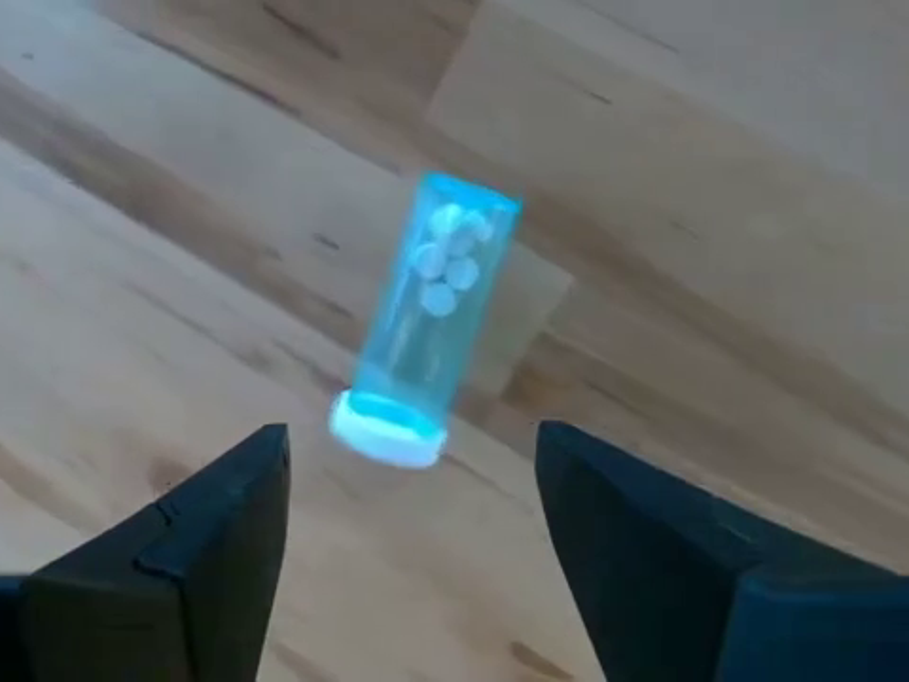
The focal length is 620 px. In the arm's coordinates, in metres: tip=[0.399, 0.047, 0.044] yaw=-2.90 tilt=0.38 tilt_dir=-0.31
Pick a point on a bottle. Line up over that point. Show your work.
Bottle: pixel (396, 404)
Spot straight below the gripper: (468, 388)
Offset right in the picture ≈ -0.015 m
Offset up in the picture ≈ -0.002 m
Picture right, in the arm's axes = (cos(yaw), sin(yaw)) = (cos(-2.90), sin(-2.90)) = (-0.971, -0.239)
Picture up, in the arm's axes = (-sin(yaw), cos(yaw)) = (0.239, -0.971)
Move = offset right · picture right + offset up · picture up = -0.015 · (-0.971, -0.239) + (-0.002) · (0.239, -0.971) = (0.014, 0.006) m
Goal = tip + move = (0.399, 0.047) + (0.014, 0.006) = (0.413, 0.053) m
Distance to move = √(0.014² + 0.006²) = 0.015 m
Lined up already (within 0.02 m)? 0.015 < 0.02, so yes
